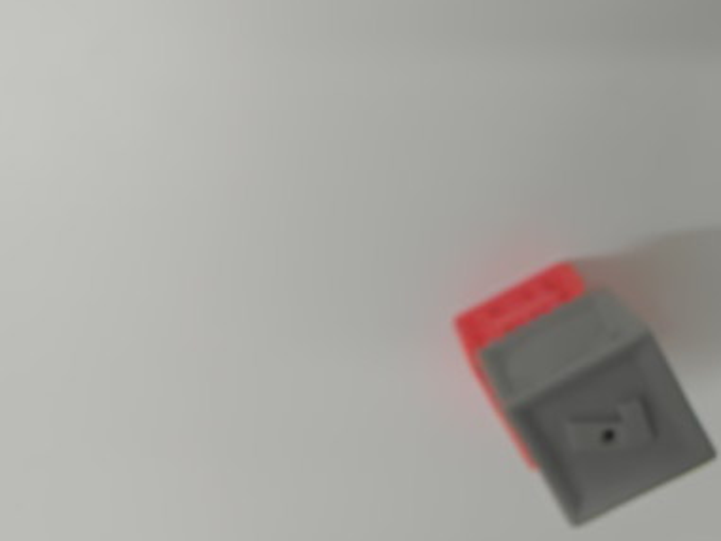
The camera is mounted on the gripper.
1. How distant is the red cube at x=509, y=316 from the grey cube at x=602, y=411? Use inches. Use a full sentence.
The 3D distance between the grey cube at x=602, y=411 and the red cube at x=509, y=316 comes to 3.2 inches.
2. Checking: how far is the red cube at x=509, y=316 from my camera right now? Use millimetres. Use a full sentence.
The camera is separated from the red cube at x=509, y=316 by 397 millimetres.
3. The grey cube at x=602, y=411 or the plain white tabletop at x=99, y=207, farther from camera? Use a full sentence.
Given the grey cube at x=602, y=411 and the plain white tabletop at x=99, y=207, the farther one from the lens is the plain white tabletop.
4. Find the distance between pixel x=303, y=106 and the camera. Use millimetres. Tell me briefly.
The distance between the lens and pixel x=303, y=106 is 398 millimetres.
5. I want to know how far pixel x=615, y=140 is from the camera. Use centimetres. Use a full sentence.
Seen from the camera, pixel x=615, y=140 lies at a depth of 40.7 centimetres.
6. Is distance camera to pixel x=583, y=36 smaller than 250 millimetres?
no
